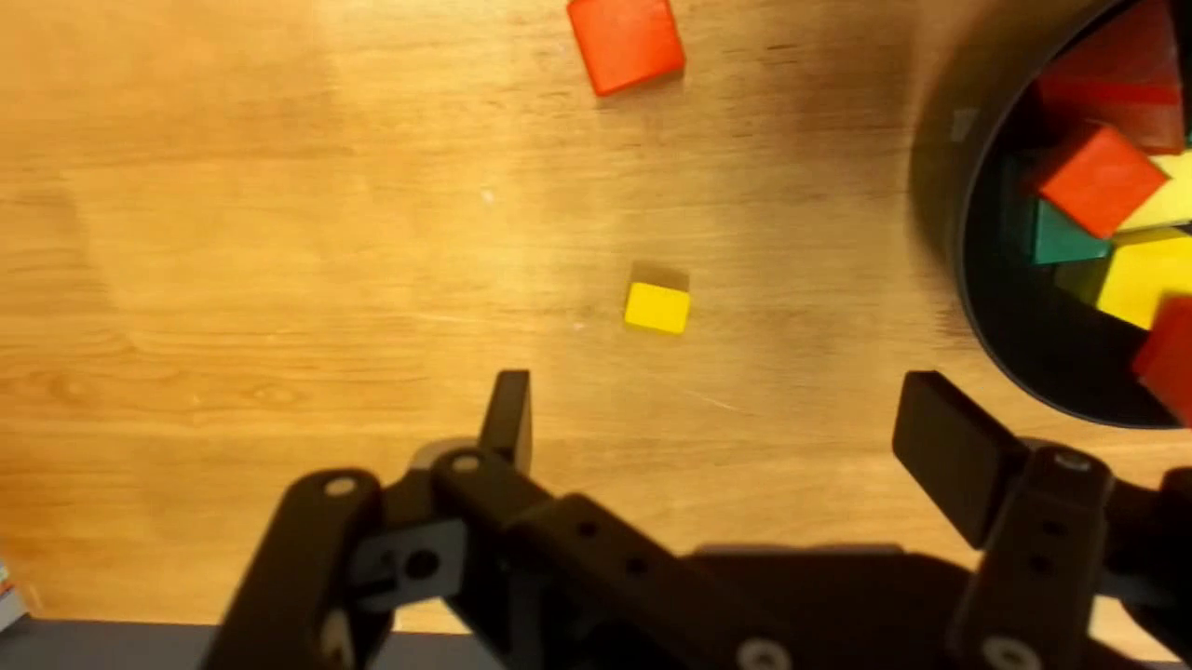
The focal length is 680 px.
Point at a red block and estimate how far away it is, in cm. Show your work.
Pixel: (1099, 178)
Opposite edges: (1061, 145), (1132, 212)
Apparent size = sqrt((1132 - 1061)^2 + (212 - 145)^2) = 98 px
Actual size: about 3.5 cm
Distance = focal length * actual size / apparent size = 680 * 3.5 / 98 = 24.3 cm
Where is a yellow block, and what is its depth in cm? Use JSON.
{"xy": [1123, 282], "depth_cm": 26.7}
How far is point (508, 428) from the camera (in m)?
0.128
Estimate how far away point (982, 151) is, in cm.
23.1
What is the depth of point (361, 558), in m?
0.100
